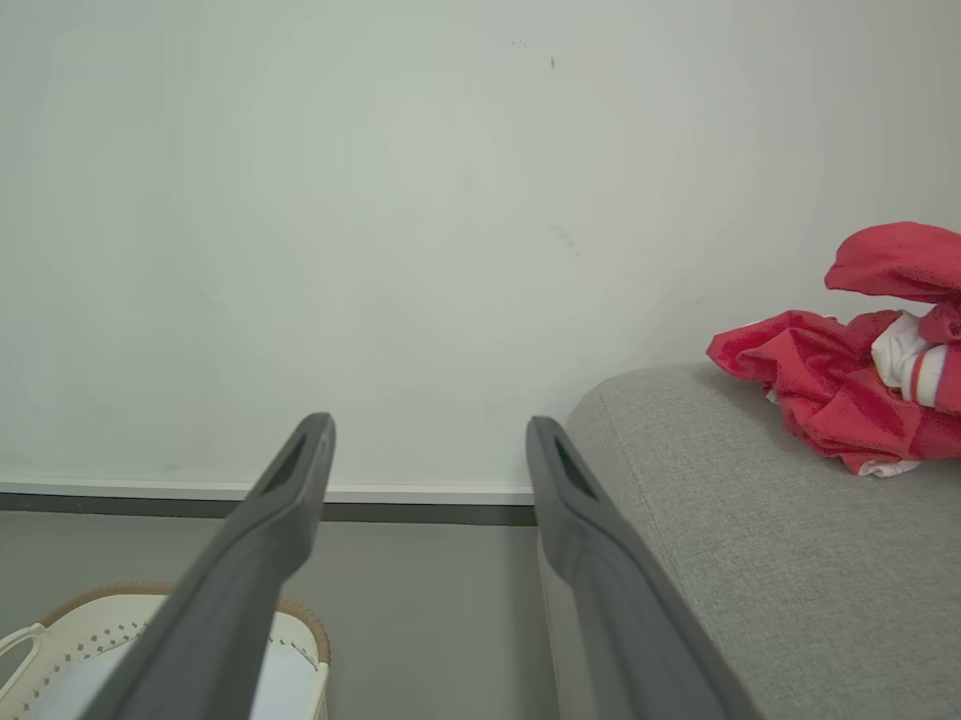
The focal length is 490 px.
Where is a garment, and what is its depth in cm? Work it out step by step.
Location: (903, 388)
Opposite edges: (888, 474), (908, 223)
Span in the image = √((908 - 888)² + (474 - 223)²) = 252 px
Physical span ≈ 15.0 cm
Distance = focal length · physical span / span in the image = 490 · 15.0 / 252 = 29.2 cm
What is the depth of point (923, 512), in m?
0.250
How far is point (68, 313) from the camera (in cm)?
62.0
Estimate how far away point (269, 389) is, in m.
0.659
